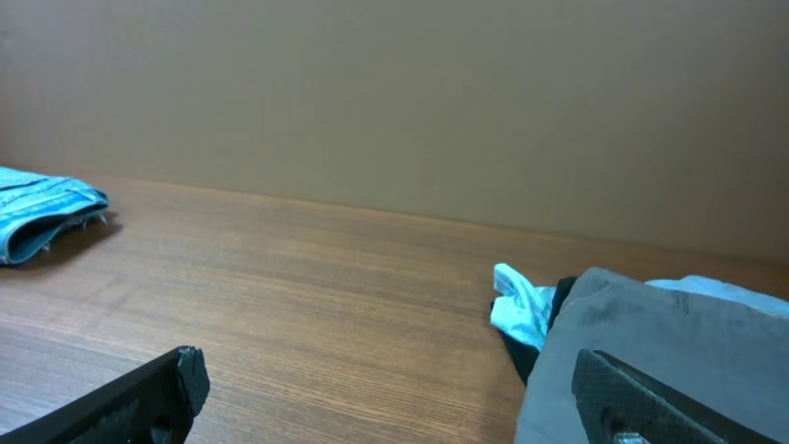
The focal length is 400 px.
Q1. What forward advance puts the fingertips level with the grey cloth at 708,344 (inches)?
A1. 7.8 inches

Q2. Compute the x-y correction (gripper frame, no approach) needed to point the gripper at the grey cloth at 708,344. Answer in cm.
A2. right: 27.5 centimeters and down: 17.0 centimeters

